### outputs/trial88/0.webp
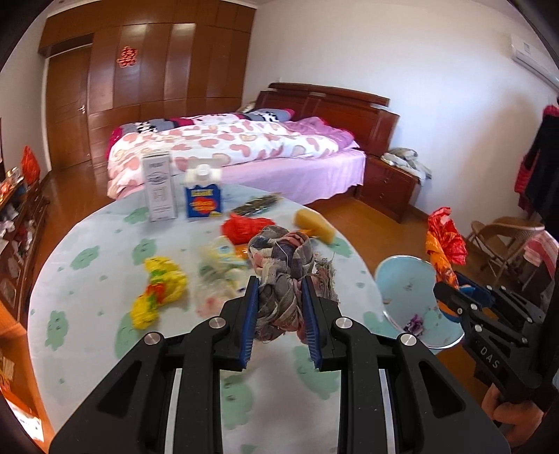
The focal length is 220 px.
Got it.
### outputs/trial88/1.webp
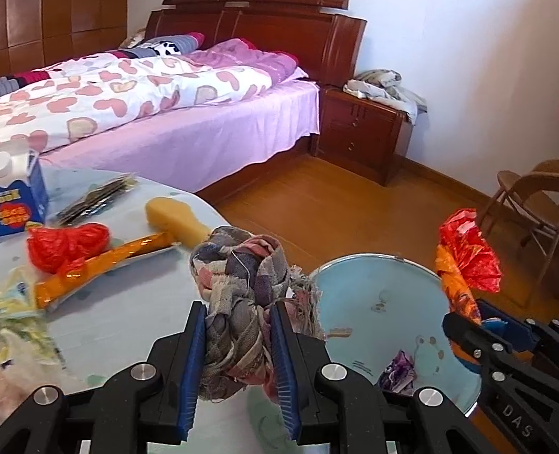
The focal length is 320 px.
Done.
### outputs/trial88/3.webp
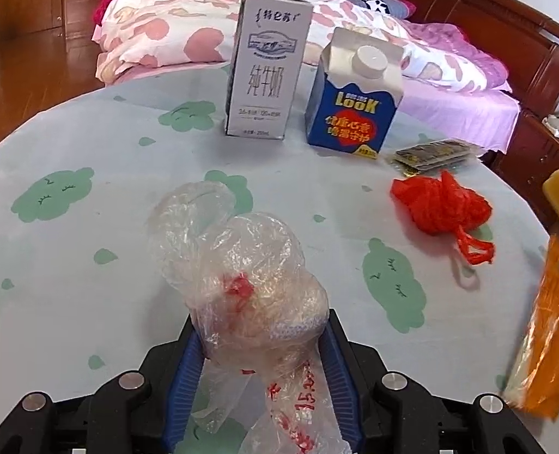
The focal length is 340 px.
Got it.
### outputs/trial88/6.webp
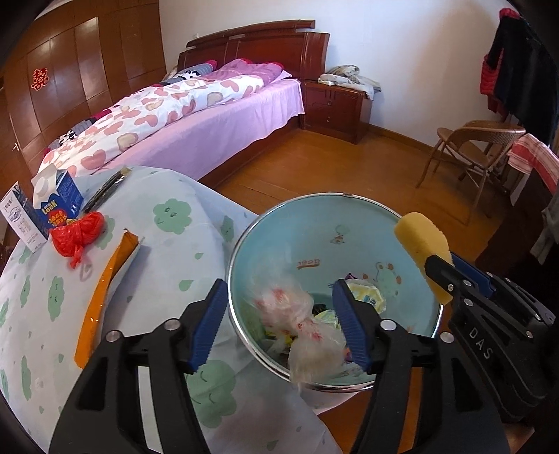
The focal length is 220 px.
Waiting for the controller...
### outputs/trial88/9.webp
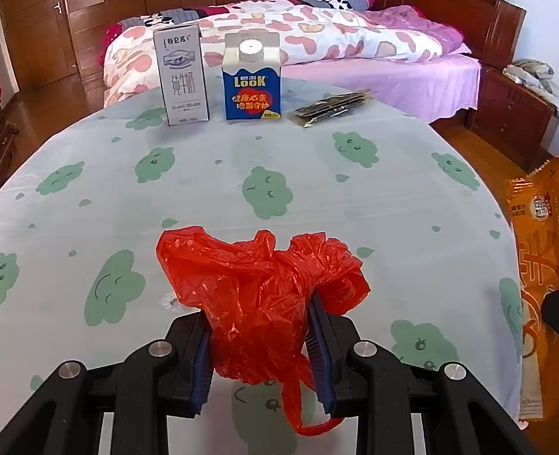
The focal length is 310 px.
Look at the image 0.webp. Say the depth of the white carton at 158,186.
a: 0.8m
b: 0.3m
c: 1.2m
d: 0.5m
b
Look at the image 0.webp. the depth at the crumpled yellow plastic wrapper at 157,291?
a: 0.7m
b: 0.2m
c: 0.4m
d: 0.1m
b
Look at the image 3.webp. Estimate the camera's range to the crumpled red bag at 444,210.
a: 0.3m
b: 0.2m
b
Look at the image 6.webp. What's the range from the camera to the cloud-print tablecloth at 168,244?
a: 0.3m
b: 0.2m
b
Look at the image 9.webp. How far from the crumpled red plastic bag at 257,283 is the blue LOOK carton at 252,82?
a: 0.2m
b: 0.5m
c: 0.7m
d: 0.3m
d
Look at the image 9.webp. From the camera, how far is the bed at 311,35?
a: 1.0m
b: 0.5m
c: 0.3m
a
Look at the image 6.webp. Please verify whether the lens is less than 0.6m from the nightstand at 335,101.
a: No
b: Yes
a
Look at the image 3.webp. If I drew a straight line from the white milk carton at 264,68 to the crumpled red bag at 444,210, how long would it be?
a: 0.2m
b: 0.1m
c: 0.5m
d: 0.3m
a
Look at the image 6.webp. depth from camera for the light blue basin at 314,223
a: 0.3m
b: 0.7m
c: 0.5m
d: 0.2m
a
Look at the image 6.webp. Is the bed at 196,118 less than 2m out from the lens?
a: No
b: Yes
b
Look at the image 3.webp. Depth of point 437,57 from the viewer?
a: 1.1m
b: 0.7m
a
